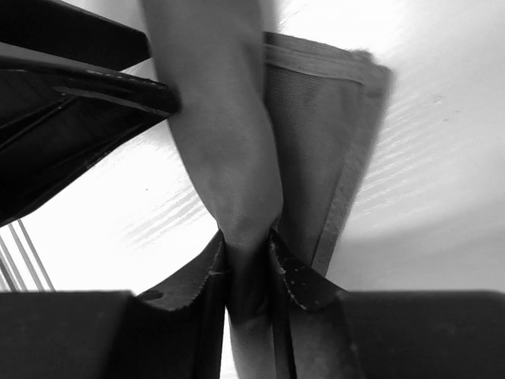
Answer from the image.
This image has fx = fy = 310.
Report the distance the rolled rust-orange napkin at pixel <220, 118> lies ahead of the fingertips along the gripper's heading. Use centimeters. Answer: 2.1
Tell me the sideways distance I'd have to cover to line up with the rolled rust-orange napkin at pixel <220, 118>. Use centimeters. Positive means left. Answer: +1.0
